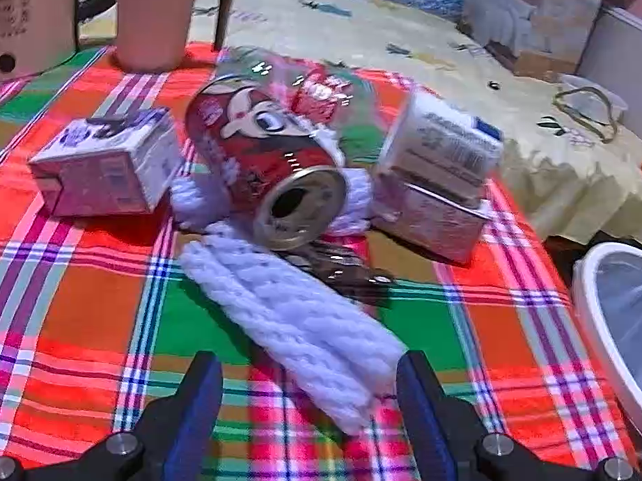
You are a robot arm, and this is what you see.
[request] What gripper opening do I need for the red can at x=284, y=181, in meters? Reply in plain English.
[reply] Width-wise, the red can at x=284, y=181 comes in at 0.046 m.
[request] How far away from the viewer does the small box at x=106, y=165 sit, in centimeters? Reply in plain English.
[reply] In camera coordinates, the small box at x=106, y=165 has a depth of 18.5 cm.
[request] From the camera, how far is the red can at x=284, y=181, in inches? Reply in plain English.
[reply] The distance between the lens and the red can at x=284, y=181 is 6.7 in.
